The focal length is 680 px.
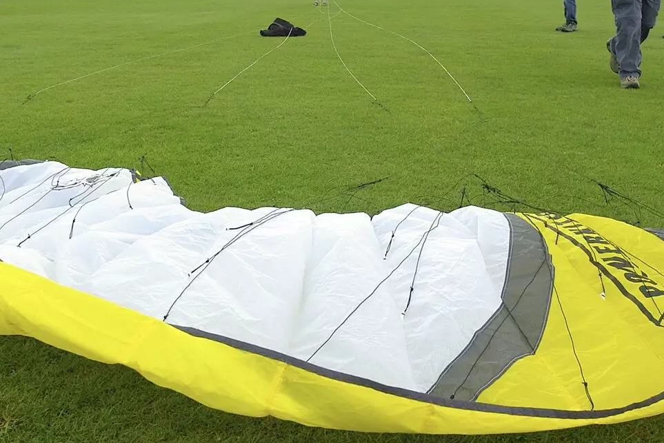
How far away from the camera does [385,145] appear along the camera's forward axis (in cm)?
425

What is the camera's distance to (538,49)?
8.90 m

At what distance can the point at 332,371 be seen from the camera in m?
1.59

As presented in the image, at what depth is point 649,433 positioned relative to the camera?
169 centimetres

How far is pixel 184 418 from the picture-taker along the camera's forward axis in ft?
5.66

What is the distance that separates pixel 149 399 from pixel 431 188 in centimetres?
201

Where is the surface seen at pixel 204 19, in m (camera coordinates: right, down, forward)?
(-2.88, -4.56, 15.04)

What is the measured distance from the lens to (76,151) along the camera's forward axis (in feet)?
13.5

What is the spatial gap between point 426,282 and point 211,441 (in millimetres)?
789

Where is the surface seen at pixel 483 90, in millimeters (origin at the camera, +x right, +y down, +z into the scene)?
(1329, -1160, 5992)

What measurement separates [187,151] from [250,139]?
465 mm

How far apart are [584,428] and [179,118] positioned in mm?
3916

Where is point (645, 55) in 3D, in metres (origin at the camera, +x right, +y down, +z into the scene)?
(3.70, -1.97, 8.07)

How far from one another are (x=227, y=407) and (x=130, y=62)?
7.14 m

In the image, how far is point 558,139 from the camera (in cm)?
436

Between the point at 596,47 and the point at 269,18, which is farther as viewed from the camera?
the point at 269,18

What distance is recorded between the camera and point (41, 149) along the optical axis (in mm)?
4188

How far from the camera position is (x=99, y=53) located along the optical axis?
8.98m

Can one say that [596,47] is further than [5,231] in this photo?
Yes

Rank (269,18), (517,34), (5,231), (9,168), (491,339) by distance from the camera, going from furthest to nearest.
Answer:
(269,18) → (517,34) → (9,168) → (5,231) → (491,339)

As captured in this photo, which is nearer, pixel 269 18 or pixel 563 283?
pixel 563 283

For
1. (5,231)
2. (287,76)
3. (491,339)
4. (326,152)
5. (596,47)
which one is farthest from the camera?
(596,47)

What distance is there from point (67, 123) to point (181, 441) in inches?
148
